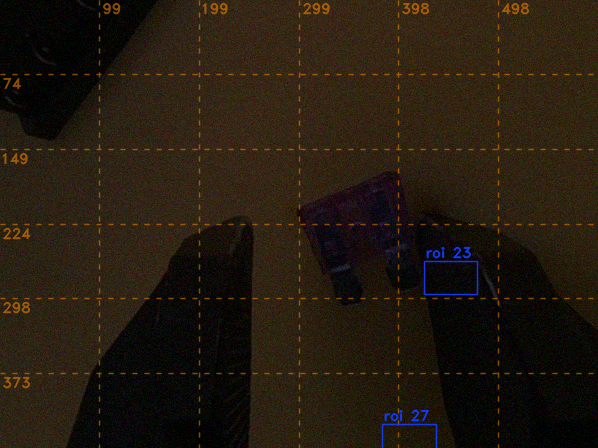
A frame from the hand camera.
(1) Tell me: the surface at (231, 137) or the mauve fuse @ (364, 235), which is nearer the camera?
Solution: the mauve fuse @ (364, 235)
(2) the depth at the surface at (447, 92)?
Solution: 95 mm
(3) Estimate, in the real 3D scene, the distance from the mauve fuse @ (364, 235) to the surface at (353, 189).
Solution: 8 mm
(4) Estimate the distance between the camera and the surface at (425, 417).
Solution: 92 mm
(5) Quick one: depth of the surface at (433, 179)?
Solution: 96 mm
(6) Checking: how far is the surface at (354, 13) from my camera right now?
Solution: 106 mm
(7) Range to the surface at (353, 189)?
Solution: 100 mm
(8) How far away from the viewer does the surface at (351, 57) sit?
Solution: 106 mm
